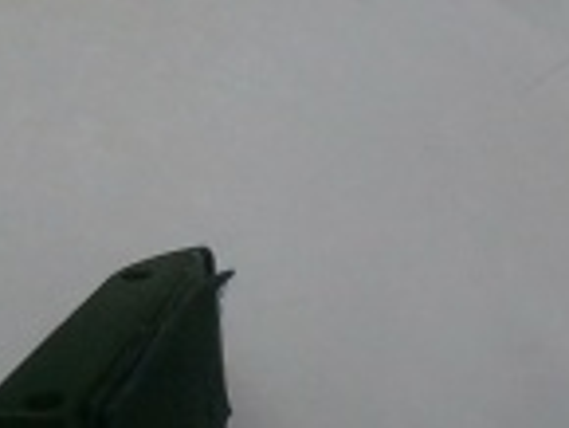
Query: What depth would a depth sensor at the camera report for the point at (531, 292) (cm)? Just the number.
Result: 16.2
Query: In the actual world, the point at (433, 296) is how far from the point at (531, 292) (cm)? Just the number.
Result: 2.1
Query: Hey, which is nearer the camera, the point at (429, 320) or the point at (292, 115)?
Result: point at (429, 320)
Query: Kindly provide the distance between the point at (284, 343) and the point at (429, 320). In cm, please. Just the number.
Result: 2.7
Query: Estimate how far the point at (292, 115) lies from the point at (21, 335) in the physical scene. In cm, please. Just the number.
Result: 7.5
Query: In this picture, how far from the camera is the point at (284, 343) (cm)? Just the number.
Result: 14.7
